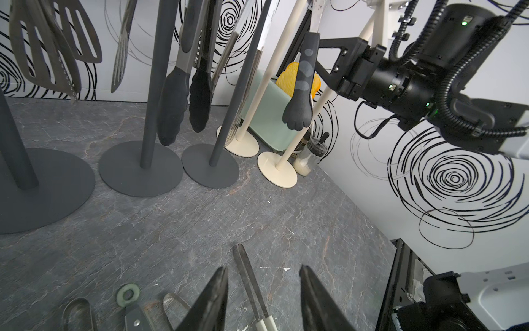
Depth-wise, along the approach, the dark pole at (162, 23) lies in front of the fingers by 0.207 meters.
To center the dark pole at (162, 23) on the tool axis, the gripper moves 0.119 meters left and 0.132 meters up.
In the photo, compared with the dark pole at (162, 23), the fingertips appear lower.
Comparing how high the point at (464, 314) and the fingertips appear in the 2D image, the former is lower.
